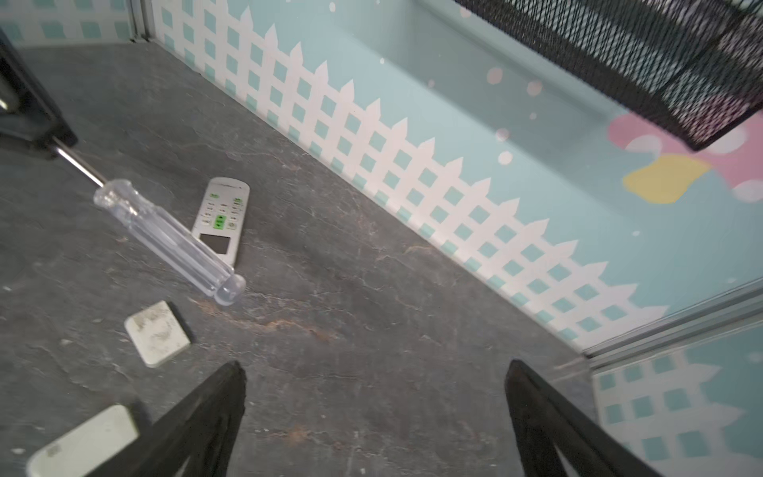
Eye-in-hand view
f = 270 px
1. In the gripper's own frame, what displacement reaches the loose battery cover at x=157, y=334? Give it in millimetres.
217 to the left, 124 down, 136 forward
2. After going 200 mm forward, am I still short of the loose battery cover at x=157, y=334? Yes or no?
No
